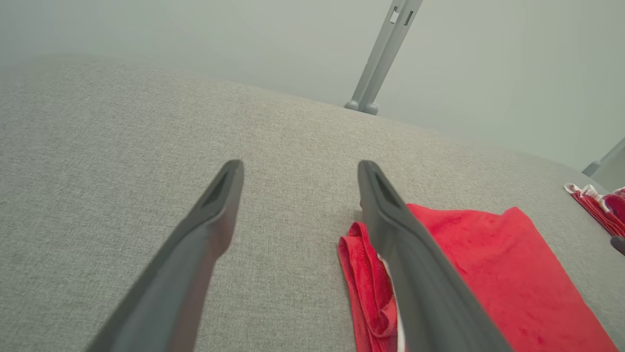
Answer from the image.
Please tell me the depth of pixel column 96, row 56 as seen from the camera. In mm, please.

Around 362 mm

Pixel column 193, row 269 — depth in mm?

Around 70 mm

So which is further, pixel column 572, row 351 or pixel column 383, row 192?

Pixel column 572, row 351

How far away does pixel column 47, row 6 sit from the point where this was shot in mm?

Around 525 mm

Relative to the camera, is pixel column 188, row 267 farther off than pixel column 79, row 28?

No

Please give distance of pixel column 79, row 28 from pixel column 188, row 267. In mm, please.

Around 779 mm

